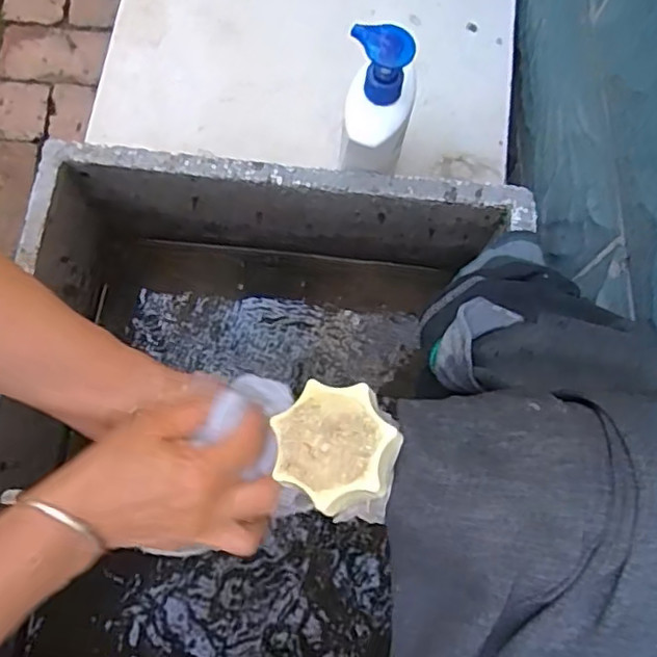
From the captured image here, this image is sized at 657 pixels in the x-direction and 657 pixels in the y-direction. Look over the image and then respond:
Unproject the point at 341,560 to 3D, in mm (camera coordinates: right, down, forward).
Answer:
(13, 215, 602)

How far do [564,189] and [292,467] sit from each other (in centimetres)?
44.2

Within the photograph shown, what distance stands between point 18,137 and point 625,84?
117.9 centimetres

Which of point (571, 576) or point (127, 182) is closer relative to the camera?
point (571, 576)

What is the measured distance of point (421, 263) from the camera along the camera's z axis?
26.80 inches

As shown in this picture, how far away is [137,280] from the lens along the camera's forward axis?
686 millimetres

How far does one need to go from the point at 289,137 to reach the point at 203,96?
102 millimetres

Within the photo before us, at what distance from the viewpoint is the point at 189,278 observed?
69.2cm

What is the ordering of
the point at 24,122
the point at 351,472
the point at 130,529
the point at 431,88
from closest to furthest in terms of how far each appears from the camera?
1. the point at 351,472
2. the point at 130,529
3. the point at 431,88
4. the point at 24,122

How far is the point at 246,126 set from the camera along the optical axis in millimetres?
656

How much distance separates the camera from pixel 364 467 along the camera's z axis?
226mm

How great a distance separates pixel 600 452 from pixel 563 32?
48.3cm

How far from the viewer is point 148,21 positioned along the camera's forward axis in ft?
2.24

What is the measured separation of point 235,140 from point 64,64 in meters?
0.83

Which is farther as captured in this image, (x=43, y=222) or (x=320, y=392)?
(x=43, y=222)

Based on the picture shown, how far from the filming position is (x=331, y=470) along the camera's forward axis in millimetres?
228

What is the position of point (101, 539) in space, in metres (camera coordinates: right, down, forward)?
(-0.125, 0.116, 0.361)

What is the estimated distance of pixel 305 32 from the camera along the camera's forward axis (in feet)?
2.34

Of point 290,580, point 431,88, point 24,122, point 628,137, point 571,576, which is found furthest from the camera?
point 24,122

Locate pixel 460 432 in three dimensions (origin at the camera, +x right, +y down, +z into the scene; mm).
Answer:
(54, 43, 262)

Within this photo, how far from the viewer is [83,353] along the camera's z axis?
39.2 centimetres

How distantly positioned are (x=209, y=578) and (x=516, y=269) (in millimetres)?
388

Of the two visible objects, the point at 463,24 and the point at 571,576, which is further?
the point at 463,24
